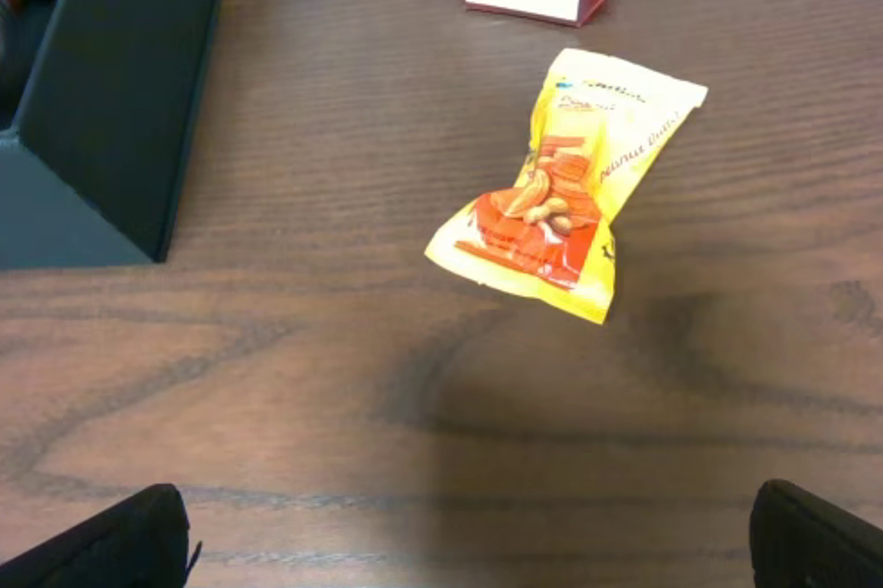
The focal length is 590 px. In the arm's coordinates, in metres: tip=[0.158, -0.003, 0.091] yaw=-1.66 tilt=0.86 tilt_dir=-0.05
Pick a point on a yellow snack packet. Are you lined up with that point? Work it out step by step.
Yellow snack packet: pixel (527, 238)
Going straight down, the gripper lands at: (476, 553)
Offset right in the picture ≈ 0.019 m
Offset up in the picture ≈ 0.097 m
Picture right, in the arm's axes = (cos(yaw), sin(yaw)) = (cos(-1.66), sin(-1.66)) = (-0.089, -0.996)
Picture up, in the arm's axes = (-sin(yaw), cos(yaw)) = (0.996, -0.089)
Move = offset right × picture right + offset up × picture up = 0.019 × (-0.089, -0.996) + 0.097 × (0.996, -0.089) = (0.095, -0.028) m
Goal = tip + move = (0.158, -0.003) + (0.095, -0.028) = (0.253, -0.031) m
Length of the move = √(0.095² + (-0.028)²) = 0.099 m
Lined up (within 0.02 m)? 0.099 ≥ 0.02, so no
